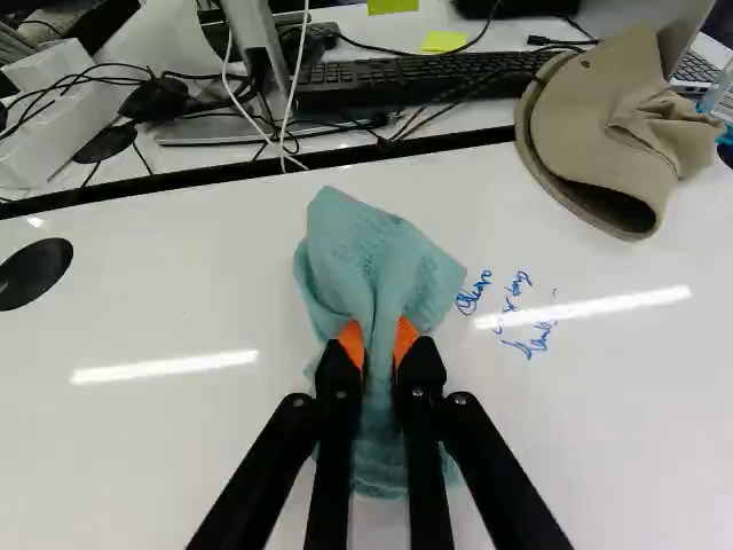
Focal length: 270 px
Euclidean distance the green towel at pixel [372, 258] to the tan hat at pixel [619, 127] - 339 millimetres
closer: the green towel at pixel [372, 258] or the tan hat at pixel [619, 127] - The green towel
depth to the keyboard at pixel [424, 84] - 359 millimetres
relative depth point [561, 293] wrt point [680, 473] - 71 millimetres
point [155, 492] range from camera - 163 millimetres
